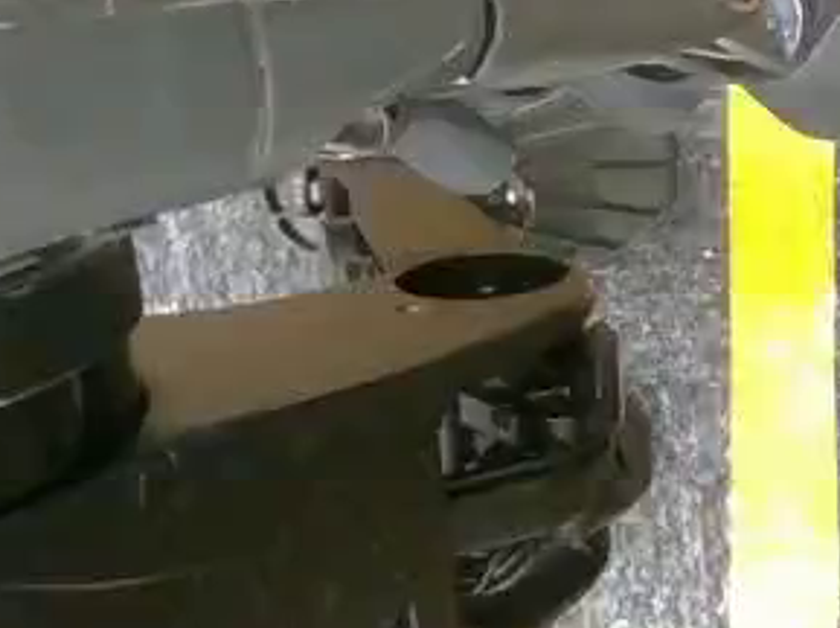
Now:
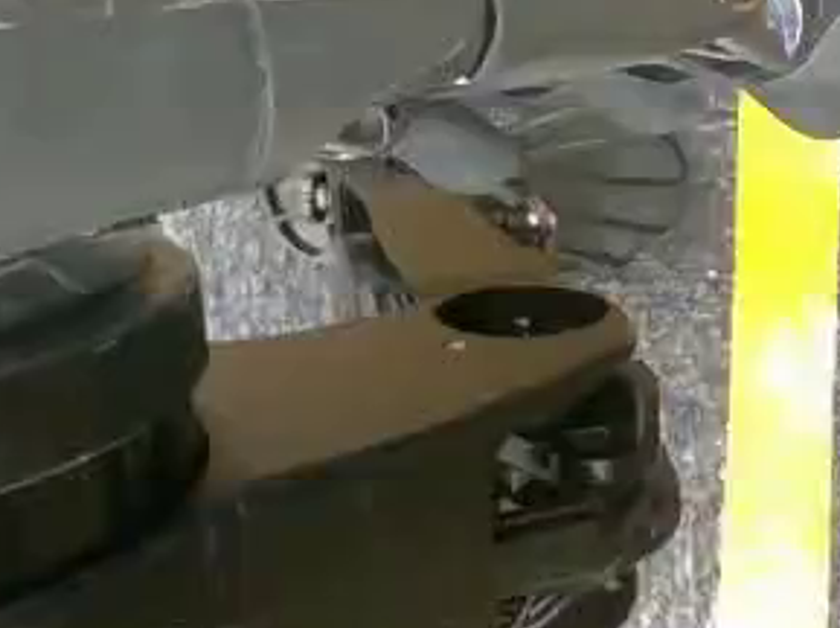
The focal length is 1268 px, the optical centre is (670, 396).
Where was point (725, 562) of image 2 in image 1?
[735, 544]
